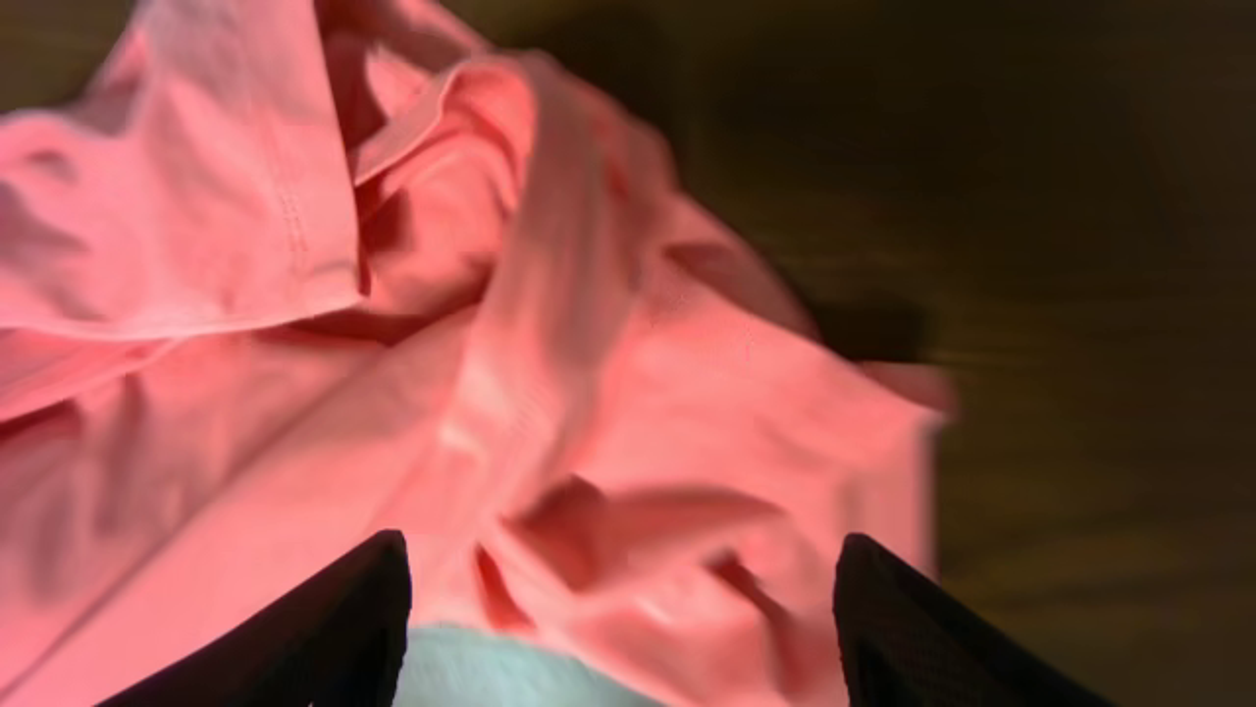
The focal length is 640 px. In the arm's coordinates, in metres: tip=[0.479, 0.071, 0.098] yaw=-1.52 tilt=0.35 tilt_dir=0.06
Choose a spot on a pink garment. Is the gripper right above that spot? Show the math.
Pink garment: pixel (385, 311)
Going straight down, the gripper lands at: (624, 442)
Error right in the picture ≈ -0.067 m
Error up in the picture ≈ 0.039 m
Picture right, in the arm's axes = (cos(yaw), sin(yaw)) = (cos(-1.52), sin(-1.52)) = (0.051, -0.999)
Picture up, in the arm's axes = (-sin(yaw), cos(yaw)) = (0.999, 0.051)
Move = error right * picture right + error up * picture up = -0.067 * (0.051, -0.999) + 0.039 * (0.999, 0.051) = (0.036, 0.069) m
Target = tip + move = (0.479, 0.071) + (0.036, 0.069) = (0.515, 0.140) m
Distance to move = sqrt(0.036^2 + 0.069^2) = 0.078 m
Lined up (within 0.02 m)? 0.078 >= 0.02, so no
